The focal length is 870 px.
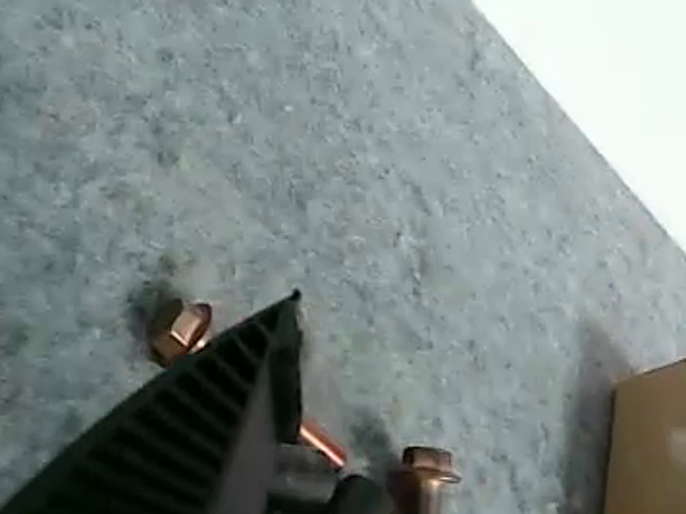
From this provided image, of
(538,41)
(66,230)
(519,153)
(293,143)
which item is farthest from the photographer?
(538,41)

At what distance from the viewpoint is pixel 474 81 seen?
0.425m

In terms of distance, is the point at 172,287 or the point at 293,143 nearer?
the point at 172,287

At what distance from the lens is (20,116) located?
22.3 cm

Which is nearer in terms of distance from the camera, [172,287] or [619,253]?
[172,287]

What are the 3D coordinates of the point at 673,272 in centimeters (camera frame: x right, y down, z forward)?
(19.7, 0.9, 52.5)

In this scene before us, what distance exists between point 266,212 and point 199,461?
0.183 metres

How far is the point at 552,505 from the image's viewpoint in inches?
13.38

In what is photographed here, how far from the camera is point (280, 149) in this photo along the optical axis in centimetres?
29.7

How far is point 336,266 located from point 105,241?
9.1 centimetres

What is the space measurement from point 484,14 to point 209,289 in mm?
279

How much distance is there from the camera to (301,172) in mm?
301

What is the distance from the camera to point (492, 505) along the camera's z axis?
31.3 cm

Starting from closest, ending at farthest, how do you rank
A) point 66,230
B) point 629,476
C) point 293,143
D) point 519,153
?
1. point 66,230
2. point 293,143
3. point 629,476
4. point 519,153

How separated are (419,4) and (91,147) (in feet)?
0.727

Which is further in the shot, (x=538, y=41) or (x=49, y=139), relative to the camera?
(x=538, y=41)

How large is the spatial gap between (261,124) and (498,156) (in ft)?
0.517

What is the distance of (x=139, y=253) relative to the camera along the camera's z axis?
23.7 cm

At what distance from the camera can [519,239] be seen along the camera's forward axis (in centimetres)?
40.0

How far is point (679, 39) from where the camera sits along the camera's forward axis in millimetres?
453

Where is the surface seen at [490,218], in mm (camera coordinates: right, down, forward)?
(66, -17, 388)

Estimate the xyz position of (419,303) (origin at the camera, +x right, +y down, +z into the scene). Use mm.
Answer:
(28, 17, 324)

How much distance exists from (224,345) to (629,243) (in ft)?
1.343
